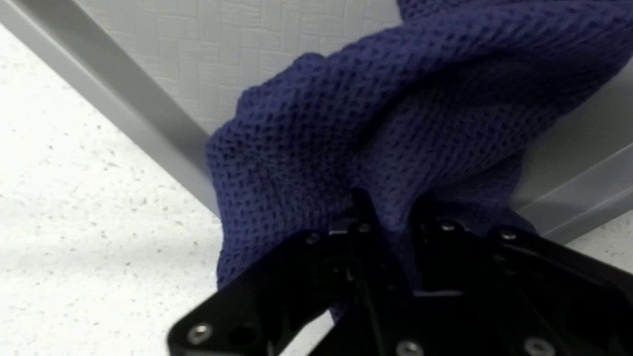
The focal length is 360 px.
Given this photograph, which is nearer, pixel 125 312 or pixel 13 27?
pixel 13 27

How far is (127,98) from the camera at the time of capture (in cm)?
14.7

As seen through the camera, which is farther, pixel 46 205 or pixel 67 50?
pixel 46 205

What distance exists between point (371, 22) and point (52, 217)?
0.613 feet

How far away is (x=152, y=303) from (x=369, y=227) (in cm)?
16.3

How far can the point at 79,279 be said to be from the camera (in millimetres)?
208

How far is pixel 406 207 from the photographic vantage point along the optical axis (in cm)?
13.2

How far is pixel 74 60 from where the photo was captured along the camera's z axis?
13.8 cm

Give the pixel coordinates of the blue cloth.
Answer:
(306,148)

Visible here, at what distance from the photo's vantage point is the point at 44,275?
0.677ft

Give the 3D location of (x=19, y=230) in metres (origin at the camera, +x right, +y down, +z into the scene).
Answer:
(-0.160, 0.030, 0.193)

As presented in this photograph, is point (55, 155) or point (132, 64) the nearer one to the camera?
point (132, 64)

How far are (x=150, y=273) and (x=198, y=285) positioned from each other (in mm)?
28

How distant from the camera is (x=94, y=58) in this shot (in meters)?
0.142

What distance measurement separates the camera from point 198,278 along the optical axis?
0.209m

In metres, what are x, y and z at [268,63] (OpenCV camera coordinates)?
(-0.022, -0.047, 0.153)

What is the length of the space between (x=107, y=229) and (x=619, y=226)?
10.85 inches

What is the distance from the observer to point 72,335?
0.229 meters
